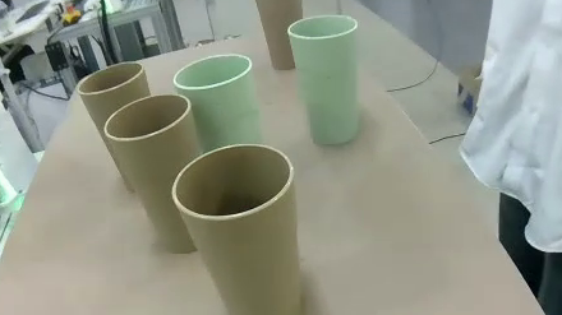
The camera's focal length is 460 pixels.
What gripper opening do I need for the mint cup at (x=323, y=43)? I'd put it at 3.0 in.
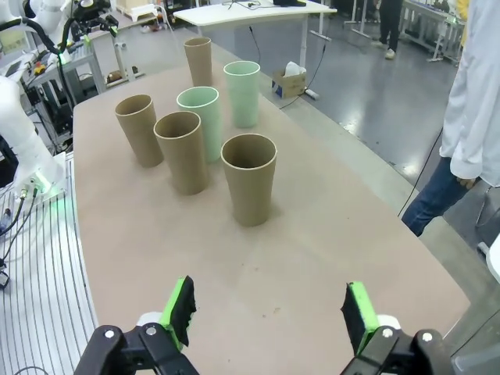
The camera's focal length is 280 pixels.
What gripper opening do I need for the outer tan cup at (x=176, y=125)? I'd put it at 3.0 in.
